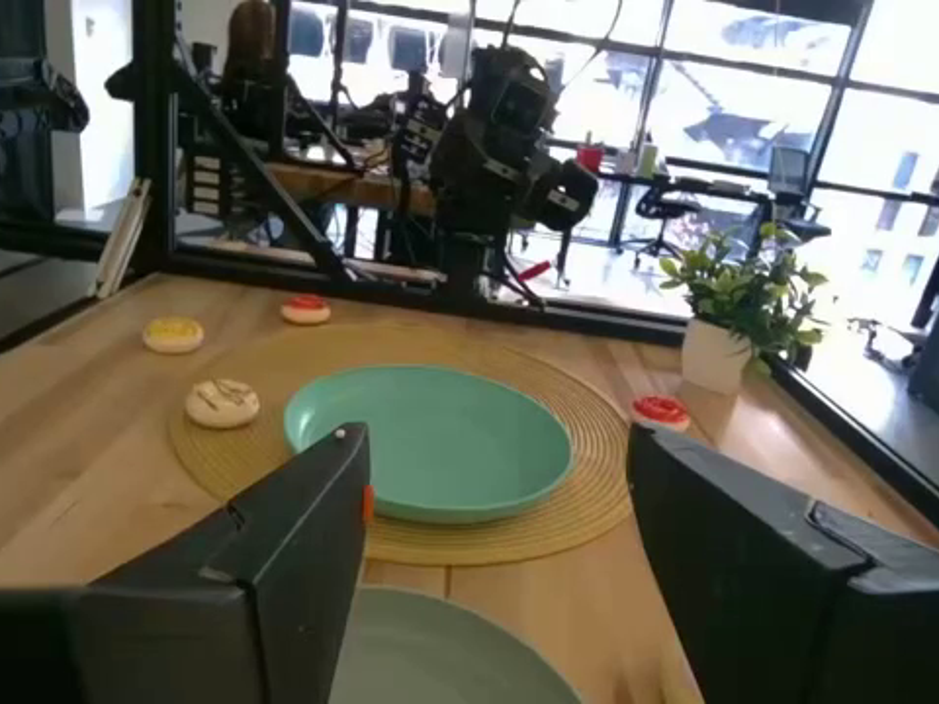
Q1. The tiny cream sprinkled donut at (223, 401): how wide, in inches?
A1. 2.0 inches

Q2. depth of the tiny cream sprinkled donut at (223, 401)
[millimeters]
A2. 457 millimeters

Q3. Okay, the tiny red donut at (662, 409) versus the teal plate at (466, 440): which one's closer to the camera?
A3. the teal plate

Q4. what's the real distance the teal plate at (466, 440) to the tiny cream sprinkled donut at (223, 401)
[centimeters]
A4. 17.8 centimeters

